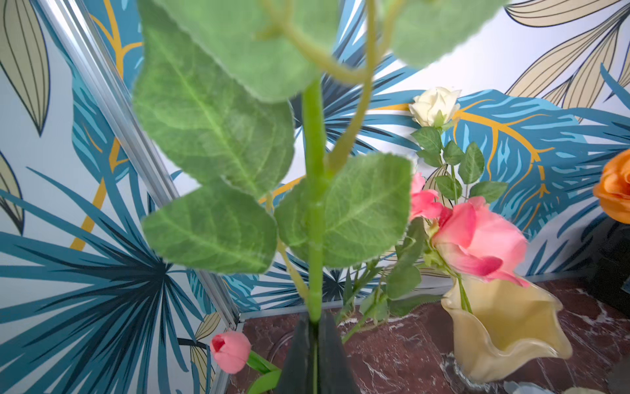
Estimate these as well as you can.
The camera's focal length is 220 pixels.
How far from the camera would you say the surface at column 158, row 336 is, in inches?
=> 15.9 in
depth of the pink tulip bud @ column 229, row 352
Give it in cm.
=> 23.9 cm
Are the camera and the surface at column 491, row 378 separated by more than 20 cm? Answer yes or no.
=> Yes
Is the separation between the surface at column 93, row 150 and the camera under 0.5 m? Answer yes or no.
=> Yes
